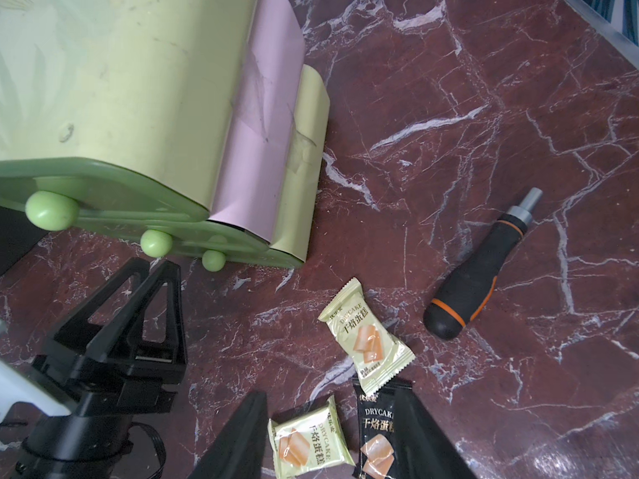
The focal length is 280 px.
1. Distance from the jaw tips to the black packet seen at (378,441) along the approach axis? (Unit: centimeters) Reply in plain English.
It's 8.5 cm.
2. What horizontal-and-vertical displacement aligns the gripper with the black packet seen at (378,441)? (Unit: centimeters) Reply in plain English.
4.1 cm right and 16.3 cm down in the gripper frame.
